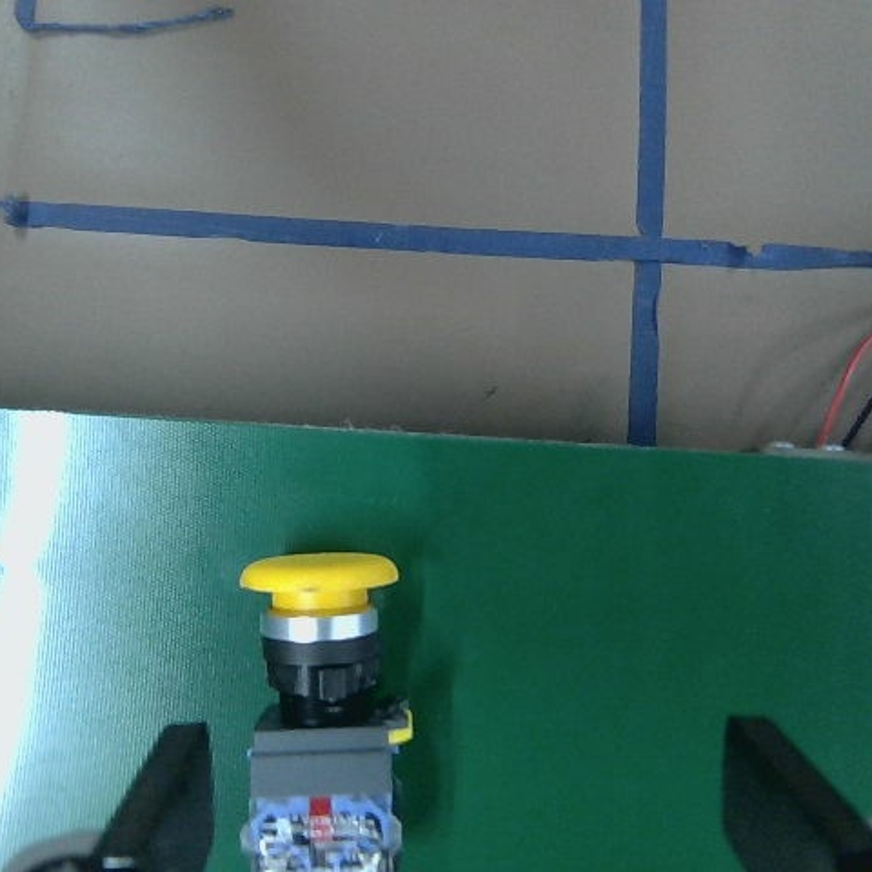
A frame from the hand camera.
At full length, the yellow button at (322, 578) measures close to 0.039 m.
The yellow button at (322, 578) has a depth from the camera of 0.209 m.
